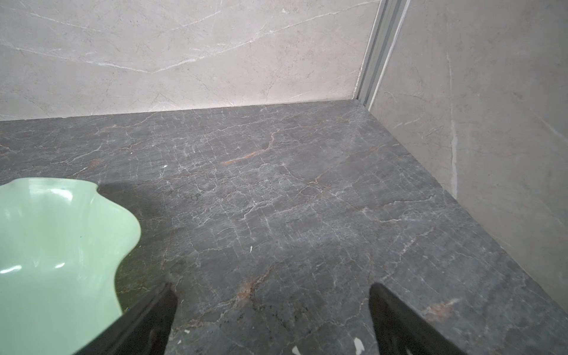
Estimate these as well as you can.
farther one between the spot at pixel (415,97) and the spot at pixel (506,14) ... The spot at pixel (415,97)
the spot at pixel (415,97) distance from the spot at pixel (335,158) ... 17 centimeters
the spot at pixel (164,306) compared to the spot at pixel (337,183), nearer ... The spot at pixel (164,306)
